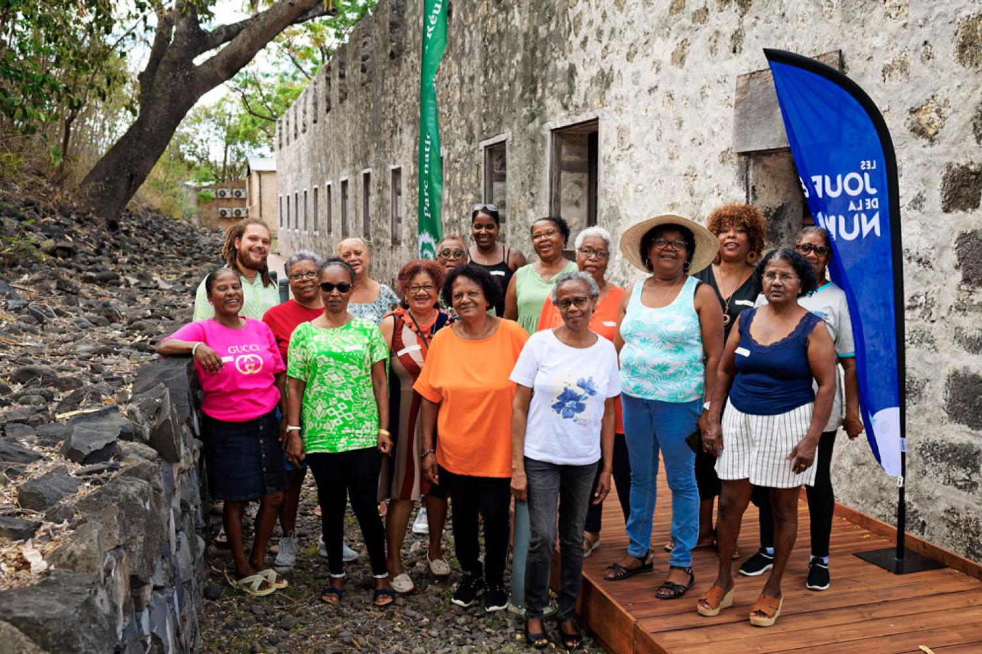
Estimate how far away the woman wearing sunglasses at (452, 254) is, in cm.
505.9
